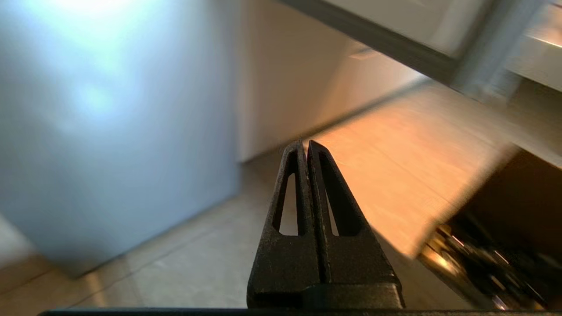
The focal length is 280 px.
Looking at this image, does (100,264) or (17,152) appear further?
(100,264)

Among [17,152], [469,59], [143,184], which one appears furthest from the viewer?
[143,184]

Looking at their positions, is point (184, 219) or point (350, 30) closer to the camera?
point (350, 30)

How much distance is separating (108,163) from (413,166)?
4.037 ft

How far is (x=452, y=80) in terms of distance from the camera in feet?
1.028

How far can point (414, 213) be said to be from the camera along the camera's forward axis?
115.4 cm

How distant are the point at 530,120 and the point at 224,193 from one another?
6.034 feet

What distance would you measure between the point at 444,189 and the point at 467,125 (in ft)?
1.876

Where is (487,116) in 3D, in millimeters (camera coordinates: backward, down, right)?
(-1677, -226, 1220)

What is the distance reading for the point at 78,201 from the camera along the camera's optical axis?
717 millimetres

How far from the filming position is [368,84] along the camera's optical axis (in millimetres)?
1439

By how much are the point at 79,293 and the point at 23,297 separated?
0.147 m

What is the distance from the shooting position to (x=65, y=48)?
0.519 metres

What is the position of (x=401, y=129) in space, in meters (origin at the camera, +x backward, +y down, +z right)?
(-1.540, -0.142, 0.654)

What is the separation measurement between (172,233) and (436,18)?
0.996 metres

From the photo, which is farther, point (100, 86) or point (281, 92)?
point (281, 92)

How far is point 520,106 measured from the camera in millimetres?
1783

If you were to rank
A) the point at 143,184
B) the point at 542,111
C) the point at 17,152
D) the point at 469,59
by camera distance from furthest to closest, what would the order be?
the point at 542,111, the point at 143,184, the point at 17,152, the point at 469,59

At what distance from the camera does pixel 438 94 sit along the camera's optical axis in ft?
5.944

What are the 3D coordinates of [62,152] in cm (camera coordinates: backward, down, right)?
(-62.0, -0.5, -47.4)

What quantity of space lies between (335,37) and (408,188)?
0.707 metres

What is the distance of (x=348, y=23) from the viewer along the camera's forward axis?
1.266 ft

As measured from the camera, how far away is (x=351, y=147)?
55.70 inches
